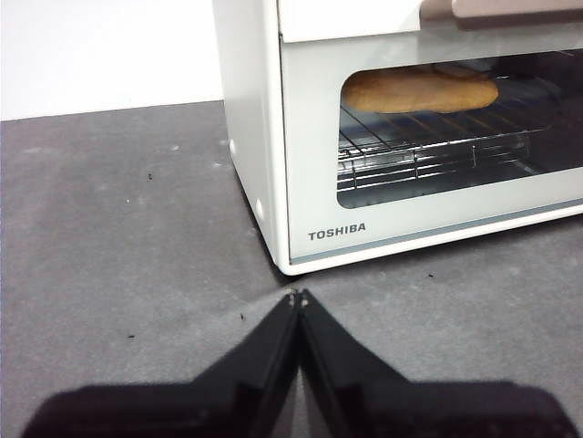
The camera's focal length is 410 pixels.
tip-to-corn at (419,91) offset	Right: 0.099 m, up: 0.050 m, forward: 0.254 m.
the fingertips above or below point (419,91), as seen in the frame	Below.
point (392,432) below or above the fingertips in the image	Below.
